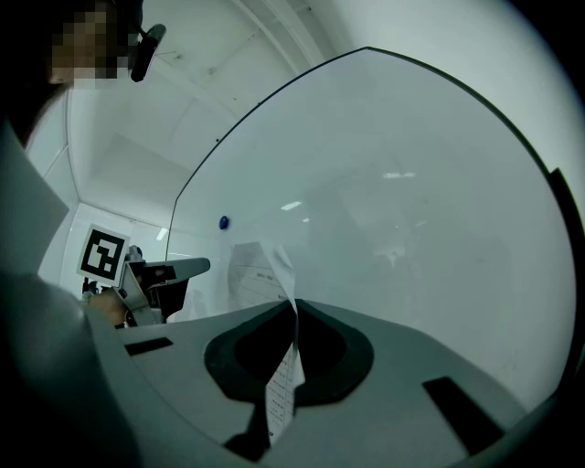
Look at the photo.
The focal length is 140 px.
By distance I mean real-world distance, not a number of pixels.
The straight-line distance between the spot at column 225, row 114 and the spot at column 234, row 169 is 2.419 metres.
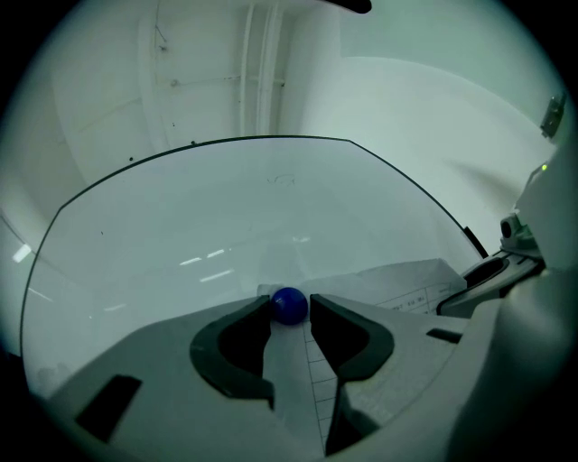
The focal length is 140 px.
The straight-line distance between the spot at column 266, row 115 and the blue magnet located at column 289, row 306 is 2.174 metres.
